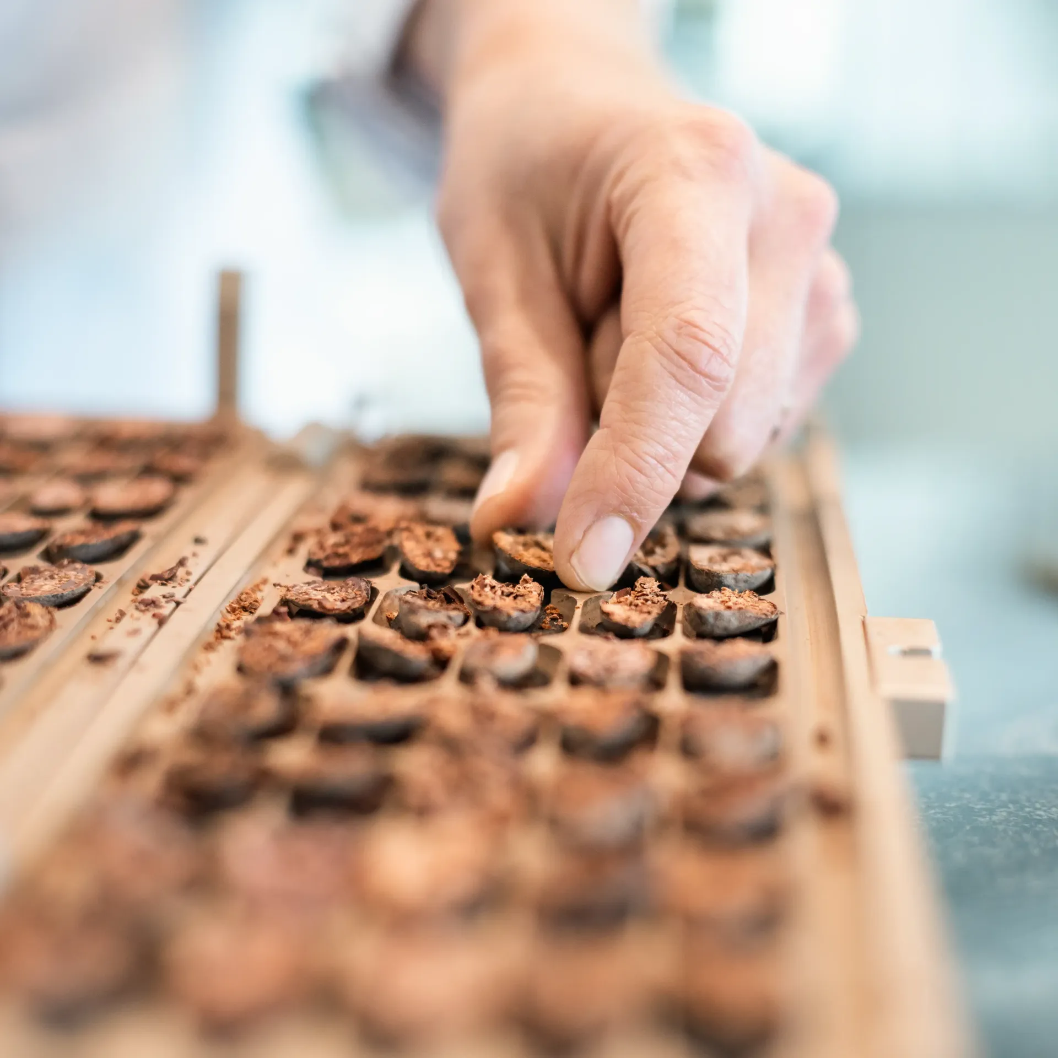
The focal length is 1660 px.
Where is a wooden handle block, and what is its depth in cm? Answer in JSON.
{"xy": [911, 680], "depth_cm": 27.9}
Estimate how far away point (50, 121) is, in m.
0.497
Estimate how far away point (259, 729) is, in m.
0.264
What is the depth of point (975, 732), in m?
0.335
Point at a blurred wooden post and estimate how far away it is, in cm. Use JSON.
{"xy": [228, 344], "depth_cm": 44.4}
